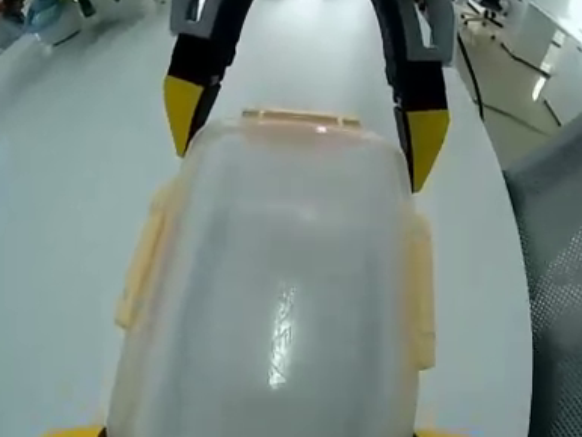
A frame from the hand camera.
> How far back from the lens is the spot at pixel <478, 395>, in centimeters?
~14.9 centimeters.
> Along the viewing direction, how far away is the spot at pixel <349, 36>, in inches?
~15.4 inches.
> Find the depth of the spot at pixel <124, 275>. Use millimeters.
~187 millimeters.
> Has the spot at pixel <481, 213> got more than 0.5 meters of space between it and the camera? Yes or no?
No.
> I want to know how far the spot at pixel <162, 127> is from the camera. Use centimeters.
~27.0 centimeters.
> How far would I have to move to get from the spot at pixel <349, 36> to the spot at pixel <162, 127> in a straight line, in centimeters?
~28.9 centimeters.
